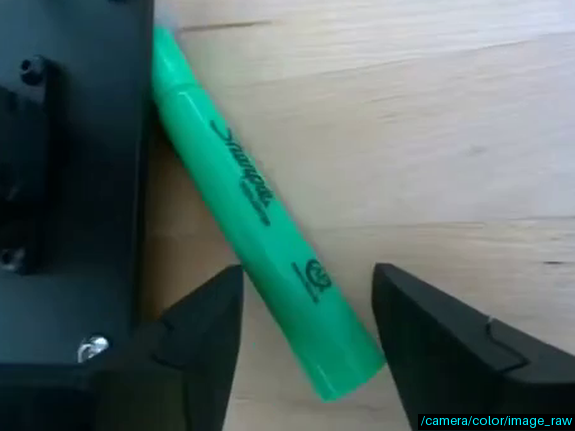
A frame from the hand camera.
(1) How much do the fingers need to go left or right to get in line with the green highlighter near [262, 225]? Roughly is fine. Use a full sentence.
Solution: Lining my fingers up with the green highlighter near [262, 225] takes a sideways move of 1 cm left.
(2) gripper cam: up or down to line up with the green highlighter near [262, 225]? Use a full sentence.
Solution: Per the wrist feed, pointing the jaws at the green highlighter near [262, 225] needs a move up.
